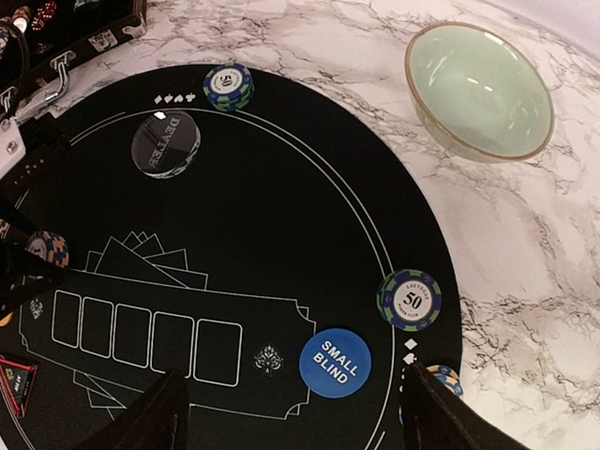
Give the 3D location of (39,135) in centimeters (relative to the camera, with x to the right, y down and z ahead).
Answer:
(-13.9, -4.8, 13.6)

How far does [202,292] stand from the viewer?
22.2 centimetres

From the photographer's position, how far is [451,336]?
0.663 feet

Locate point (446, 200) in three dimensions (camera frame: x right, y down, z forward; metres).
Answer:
(0.118, -0.017, 0.228)

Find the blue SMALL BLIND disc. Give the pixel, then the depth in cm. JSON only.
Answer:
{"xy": [335, 363], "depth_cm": 20.2}

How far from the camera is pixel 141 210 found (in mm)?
240

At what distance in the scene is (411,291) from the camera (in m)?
0.196

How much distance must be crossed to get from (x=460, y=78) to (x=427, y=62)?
0.121 ft

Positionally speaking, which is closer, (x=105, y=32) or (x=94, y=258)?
(x=94, y=258)

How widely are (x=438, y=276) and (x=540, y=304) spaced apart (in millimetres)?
102

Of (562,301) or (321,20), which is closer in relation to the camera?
(562,301)

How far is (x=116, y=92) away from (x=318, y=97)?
199mm

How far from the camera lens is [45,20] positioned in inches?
12.46

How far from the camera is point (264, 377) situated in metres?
0.205

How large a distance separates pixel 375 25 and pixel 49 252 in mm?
355

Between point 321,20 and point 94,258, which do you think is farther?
point 321,20

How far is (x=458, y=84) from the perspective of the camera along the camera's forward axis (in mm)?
216

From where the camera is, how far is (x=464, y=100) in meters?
0.219
